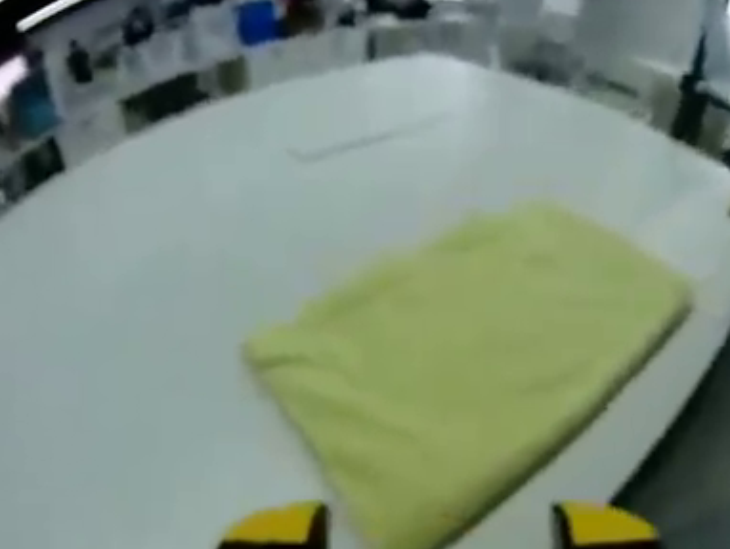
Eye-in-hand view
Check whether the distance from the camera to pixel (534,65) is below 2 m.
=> Nope.
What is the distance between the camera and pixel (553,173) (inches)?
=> 20.9
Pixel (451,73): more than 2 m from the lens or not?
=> Nope.
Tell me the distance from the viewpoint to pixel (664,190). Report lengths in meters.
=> 0.500
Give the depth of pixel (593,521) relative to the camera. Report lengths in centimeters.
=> 7.6
